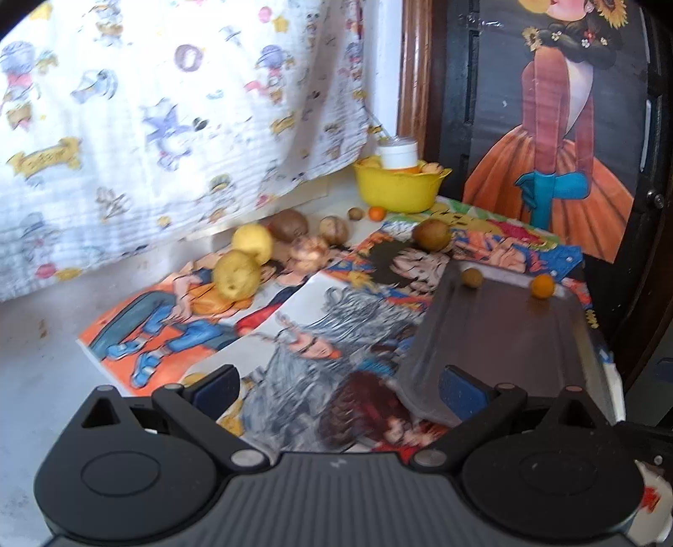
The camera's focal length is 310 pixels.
Query: Suppose a calibration error shifted a marker from the small orange fruit near 542,285 to the larger brown fruit near 431,234. In which direction is the shift, right or left?
Result: left
Query: To set a cup at the far right of the pair in the image, next to which object should it go, the small orange fruit near 542,285 or the larger brown fruit near 431,234?
Result: the small orange fruit
Query: Cropping away the lower part of the picture bit by bit, which of the small orange fruit near 542,285 or the white-capped jar near 398,153 is the last to remain?
Result: the white-capped jar
